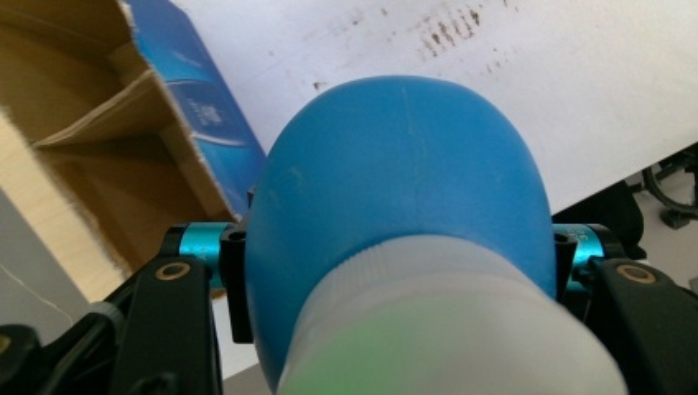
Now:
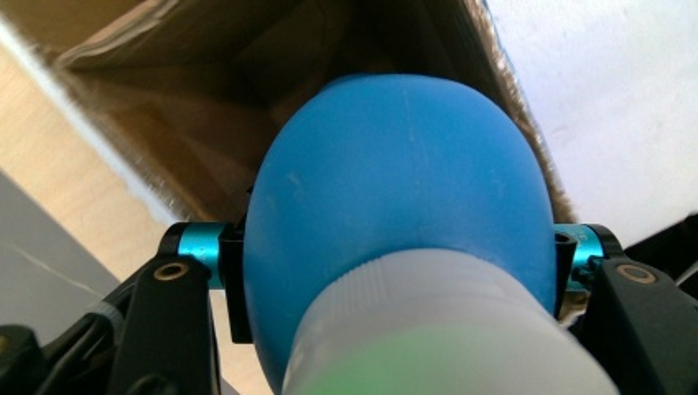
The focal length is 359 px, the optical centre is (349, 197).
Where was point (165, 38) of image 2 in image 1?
[83, 136]
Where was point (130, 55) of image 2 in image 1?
[65, 143]
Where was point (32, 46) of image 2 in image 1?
[22, 141]
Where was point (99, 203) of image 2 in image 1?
[62, 217]
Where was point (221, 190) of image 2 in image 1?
[103, 204]
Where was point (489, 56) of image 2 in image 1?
[196, 158]
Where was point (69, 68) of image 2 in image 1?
[35, 149]
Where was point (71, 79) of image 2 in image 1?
[34, 154]
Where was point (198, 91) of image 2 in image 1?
[112, 155]
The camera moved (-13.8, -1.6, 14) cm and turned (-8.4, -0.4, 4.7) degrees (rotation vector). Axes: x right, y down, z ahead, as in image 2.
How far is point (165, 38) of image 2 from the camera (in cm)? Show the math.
Match in image 1: (83, 136)
Lens distortion: small
Without the rotation = (83, 136) rotated by (8.4, 0.4, -4.7) degrees = (72, 104)
Parallax in x = 72 - 165 = -93 px
Pixels from centre = 72 - 349 = -277 px
Depth = (focal length * move right - pixels from centre * move ahead) / parallax = (359 * (-13.8) - (-277) * 14) / (-93) = (-4954.2 - (-3878)) / (-93) = -1076.2 / (-93) = 11.6 cm
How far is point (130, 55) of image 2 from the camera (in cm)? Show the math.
Match in image 1: (65, 143)
Lens distortion: small
Without the rotation = (65, 143) rotated by (8.4, 0.4, -4.7) degrees = (55, 112)
Parallax in x = 55 - 130 = -75 px
Pixels from centre = 55 - 349 = -294 px
Depth = (focal length * move right - pixels from centre * move ahead) / parallax = (359 * (-13.8) - (-294) * 14) / (-75) = (-4954.2 - (-4116)) / (-75) = -838.2 / (-75) = 11.2 cm
